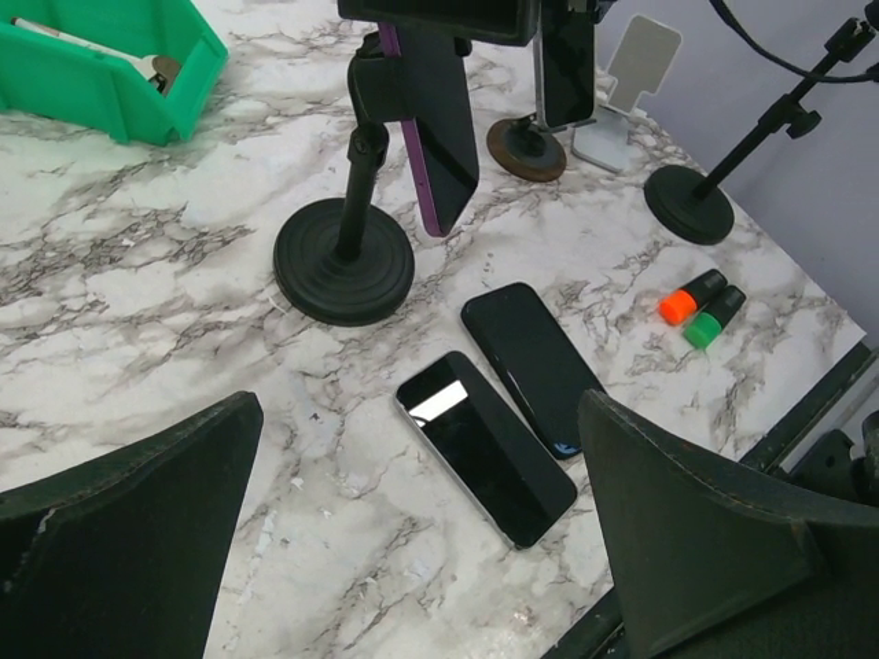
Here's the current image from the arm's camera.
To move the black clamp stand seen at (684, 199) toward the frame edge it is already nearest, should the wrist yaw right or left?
left
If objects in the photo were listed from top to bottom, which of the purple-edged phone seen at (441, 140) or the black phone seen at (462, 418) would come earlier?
the purple-edged phone
